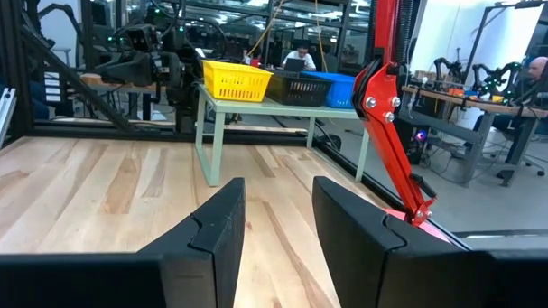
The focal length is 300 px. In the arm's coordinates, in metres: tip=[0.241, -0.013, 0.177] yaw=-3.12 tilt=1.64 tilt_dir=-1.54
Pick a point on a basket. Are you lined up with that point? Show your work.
Basket: pixel (236, 81)
Where the gripper would land if it went straight down: below the picture
Gap right in the picture ≈ -0.053 m
Gap up in the picture ≈ 0.431 m
Picture right, in the arm's axes = (cos(yaw), sin(yaw)) = (cos(-3.12), sin(-3.12)) = (-1.000, -0.022)
Picture up, in the arm's axes = (-sin(yaw), cos(yaw)) = (0.022, -1.000)
Move = gap right × picture right + gap up × picture up = -0.053 × (-1.000, -0.022) + 0.431 × (0.022, -1.000) = (0.062, -0.430) m
New position = tip + move = (0.241, -0.013) + (0.062, -0.430) = (0.303, -0.443) m
Distance to move = √(0.062² + (-0.430)²) = 0.434 m
Lined up (within 0.02 m)? 0.434 ≥ 0.02, so no
